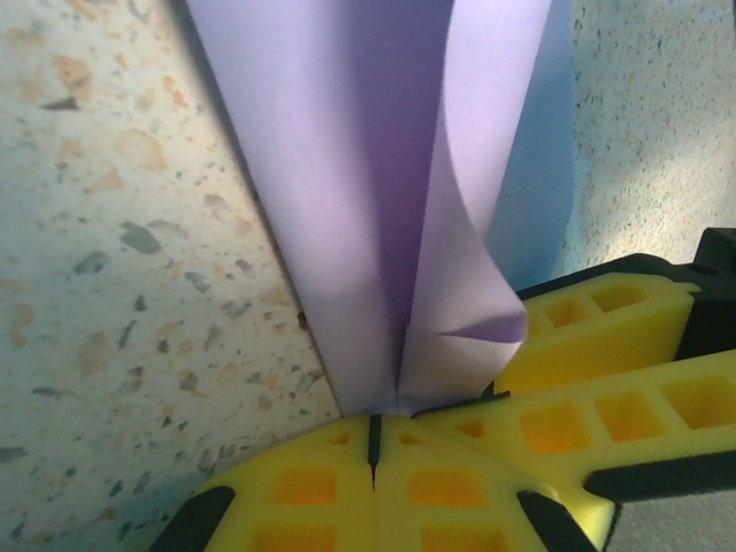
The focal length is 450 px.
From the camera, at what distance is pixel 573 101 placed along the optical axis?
12.5cm

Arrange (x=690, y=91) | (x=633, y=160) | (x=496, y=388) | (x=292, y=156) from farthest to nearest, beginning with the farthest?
1. (x=690, y=91)
2. (x=633, y=160)
3. (x=496, y=388)
4. (x=292, y=156)

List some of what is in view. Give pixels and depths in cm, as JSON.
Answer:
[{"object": "paper plane", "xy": [391, 196], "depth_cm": 7.5}]

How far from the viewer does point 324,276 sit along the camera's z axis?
7.2 centimetres

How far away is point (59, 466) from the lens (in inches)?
2.12

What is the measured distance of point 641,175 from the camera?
0.18 meters

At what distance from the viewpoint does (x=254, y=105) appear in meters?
0.06

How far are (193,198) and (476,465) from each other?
2.23 inches

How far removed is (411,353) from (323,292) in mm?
24

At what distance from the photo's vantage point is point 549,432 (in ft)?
0.26

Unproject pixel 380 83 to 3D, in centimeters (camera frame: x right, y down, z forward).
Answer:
(0.2, -2.9, 6.8)

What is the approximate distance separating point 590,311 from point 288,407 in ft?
0.22

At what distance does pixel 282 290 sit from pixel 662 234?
9.29 inches

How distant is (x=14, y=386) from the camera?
0.160ft

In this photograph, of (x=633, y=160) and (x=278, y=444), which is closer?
(x=278, y=444)

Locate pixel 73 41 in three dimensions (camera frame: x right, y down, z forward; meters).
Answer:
(-0.030, -0.024, 0.045)

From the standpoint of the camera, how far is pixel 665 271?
0.10m

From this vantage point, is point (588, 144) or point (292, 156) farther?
point (588, 144)
